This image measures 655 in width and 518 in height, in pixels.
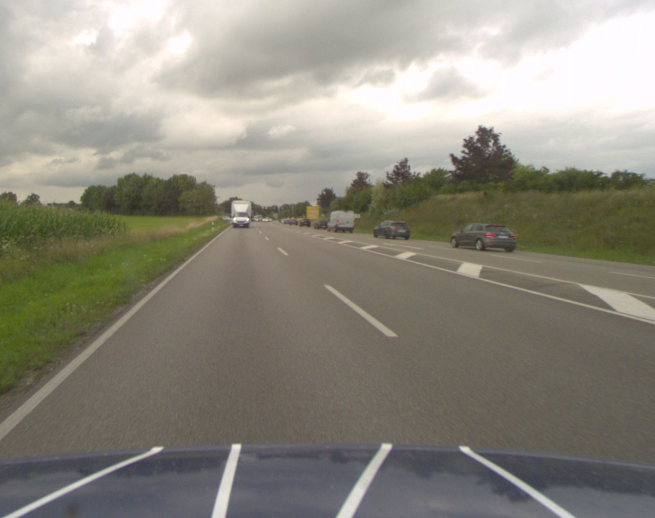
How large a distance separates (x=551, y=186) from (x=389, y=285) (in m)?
37.5

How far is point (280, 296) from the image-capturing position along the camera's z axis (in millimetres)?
9198

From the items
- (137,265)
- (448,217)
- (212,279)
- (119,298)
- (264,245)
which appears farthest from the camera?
(448,217)

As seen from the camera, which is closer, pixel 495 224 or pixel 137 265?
pixel 137 265

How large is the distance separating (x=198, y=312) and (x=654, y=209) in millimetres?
26898

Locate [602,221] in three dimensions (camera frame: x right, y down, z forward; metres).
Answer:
(14.23, -2.16, 27.57)

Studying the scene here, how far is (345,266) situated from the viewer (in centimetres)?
1468

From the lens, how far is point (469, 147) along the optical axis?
4438 cm

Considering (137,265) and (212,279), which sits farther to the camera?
(137,265)

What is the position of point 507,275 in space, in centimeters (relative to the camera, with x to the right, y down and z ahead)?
(472, 38, 1366)

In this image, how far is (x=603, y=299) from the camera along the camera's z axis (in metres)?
9.95

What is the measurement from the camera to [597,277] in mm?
14429

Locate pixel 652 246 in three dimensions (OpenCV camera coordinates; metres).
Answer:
(14.04, -0.70, 23.47)

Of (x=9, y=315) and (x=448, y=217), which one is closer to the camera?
(x=9, y=315)

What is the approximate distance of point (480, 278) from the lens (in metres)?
12.7

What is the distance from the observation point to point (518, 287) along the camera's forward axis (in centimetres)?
1111

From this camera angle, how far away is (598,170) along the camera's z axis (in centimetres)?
4032

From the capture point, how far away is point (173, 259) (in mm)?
15427

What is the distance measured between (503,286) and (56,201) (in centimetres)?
1960

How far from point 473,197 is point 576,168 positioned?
916cm

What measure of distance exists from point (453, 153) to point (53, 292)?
3969 cm

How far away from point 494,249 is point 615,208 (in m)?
10.1

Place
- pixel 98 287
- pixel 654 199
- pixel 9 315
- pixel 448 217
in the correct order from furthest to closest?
1. pixel 448 217
2. pixel 654 199
3. pixel 98 287
4. pixel 9 315
